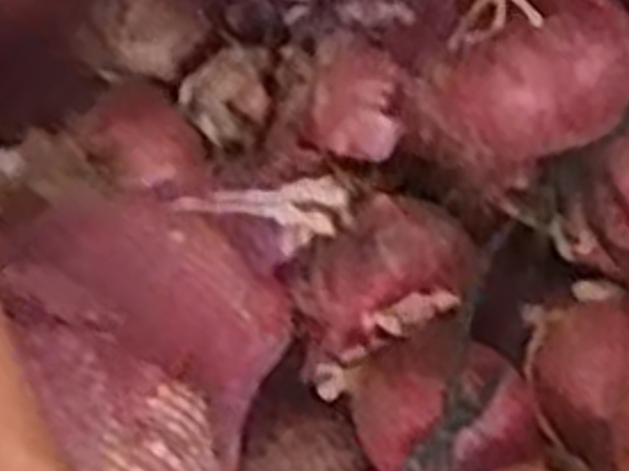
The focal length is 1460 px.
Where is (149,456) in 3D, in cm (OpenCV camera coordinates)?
(-3.9, 5.3, 35.6)

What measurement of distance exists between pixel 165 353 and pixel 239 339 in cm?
2.6

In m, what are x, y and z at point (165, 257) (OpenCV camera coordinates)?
(-0.041, 0.006, 0.408)

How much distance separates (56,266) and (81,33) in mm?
363

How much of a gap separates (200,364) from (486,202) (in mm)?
320

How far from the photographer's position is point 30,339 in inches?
13.98

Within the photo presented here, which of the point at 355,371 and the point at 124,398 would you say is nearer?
the point at 124,398

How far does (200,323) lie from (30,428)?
0.177m

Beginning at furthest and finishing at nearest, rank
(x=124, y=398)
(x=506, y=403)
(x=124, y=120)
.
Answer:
(x=124, y=120), (x=506, y=403), (x=124, y=398)

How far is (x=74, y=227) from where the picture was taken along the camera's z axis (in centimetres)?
40.0

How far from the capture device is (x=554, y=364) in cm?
64.3

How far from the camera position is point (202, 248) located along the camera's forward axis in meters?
0.416

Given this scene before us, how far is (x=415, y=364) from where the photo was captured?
633 mm

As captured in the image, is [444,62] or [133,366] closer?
[133,366]

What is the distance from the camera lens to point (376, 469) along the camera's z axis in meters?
0.628

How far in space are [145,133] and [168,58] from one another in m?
0.050

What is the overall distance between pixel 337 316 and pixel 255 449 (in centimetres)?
6.8

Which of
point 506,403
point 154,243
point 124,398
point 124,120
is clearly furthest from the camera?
point 124,120

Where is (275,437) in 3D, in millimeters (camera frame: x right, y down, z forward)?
(-17, 89, 648)

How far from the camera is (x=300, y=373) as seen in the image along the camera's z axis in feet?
2.153

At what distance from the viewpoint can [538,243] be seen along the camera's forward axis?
66.3cm

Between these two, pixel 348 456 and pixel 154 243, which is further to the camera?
pixel 348 456

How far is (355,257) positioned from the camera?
65.5 centimetres
